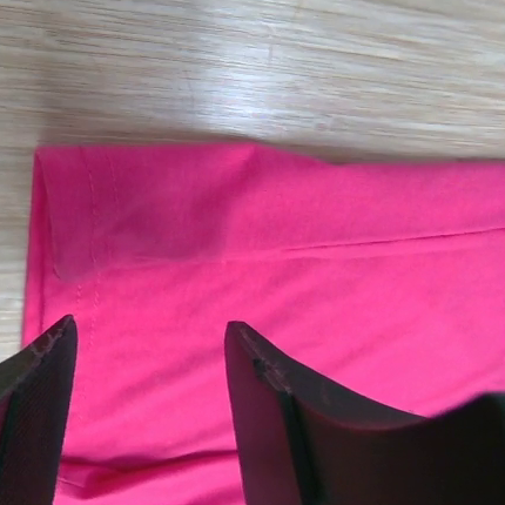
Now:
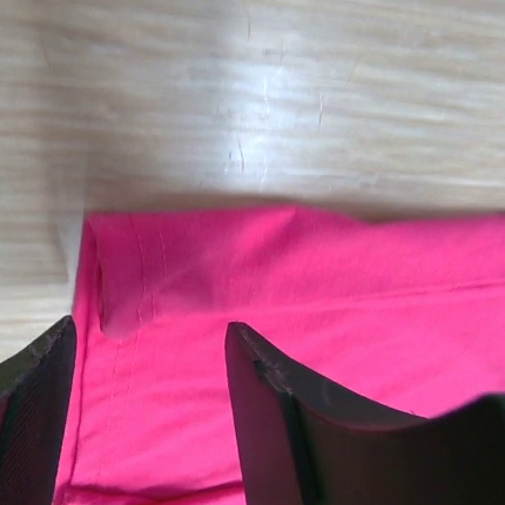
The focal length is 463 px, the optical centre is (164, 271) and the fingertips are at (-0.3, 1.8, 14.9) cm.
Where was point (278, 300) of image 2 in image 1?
[239, 244]
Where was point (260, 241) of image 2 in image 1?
[217, 180]
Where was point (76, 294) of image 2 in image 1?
[26, 240]
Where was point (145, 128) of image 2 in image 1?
[87, 55]
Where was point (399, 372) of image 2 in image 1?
[368, 332]
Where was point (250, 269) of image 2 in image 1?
[209, 210]
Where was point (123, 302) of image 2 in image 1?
[73, 242]
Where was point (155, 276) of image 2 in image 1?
[105, 215]
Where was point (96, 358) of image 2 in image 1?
[55, 310]
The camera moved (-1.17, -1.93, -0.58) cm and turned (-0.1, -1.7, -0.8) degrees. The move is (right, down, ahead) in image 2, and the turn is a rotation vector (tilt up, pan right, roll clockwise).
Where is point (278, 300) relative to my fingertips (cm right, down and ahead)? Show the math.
Same point in image 1: (239, 244)
Lens distortion: small
With the camera's turn undone = (239, 244) rotated by (0.1, 1.7, 0.8) degrees = (254, 244)
Parallax in y = 244 - 300 = -56 px
Pixels from centre = 244 - 271 = -27 px
Depth = (focal length * move down - pixels from centre * move ahead) / parallax = (463 * (-1.93) - (-27) * (-0.58)) / (-56) = (-893.59 - 15.66) / (-56) = -909.25 / (-56) = 16.2 cm
Right of the camera = (x - centre x) * depth / focal length = (278 - 164) * 16.2 / 463 = 4.0 cm
Down from the camera = (y - centre y) * depth / focal length = (300 - 271) * 16.2 / 463 = 1.0 cm
From the fingertips = (right, down, depth) - fingertips = (4.0, 1.0, 16.2) - (-0.3, 1.8, 14.9) = (4.3, -0.8, 1.3) cm
Is that point where the fingertips would close? maybe
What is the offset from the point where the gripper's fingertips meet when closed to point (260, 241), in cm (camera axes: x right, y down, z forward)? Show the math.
Same point in image 1: (217, 180)
Lens distortion: small
With the camera's turn undone = (217, 180) rotated by (0.1, 1.7, 0.8) degrees = (232, 180)
Parallax in y = 180 - 241 = -61 px
Pixels from centre = 180 - 271 = -91 px
Depth = (focal length * move down - pixels from centre * move ahead) / parallax = (463 * (-1.93) - (-91) * (-0.58)) / (-61) = (-893.59 - 52.78) / (-61) = -946.37 / (-61) = 15.5 cm
Right of the camera = (x - centre x) * depth / focal length = (260 - 164) * 15.5 / 463 = 3.2 cm
Down from the camera = (y - centre y) * depth / focal length = (241 - 271) * 15.5 / 463 = -1.0 cm
From the fingertips = (right, down, depth) - fingertips = (3.2, -1.0, 15.5) - (-0.3, 1.8, 14.9) = (3.5, -2.8, 0.6) cm
Is that point where the fingertips would close? no
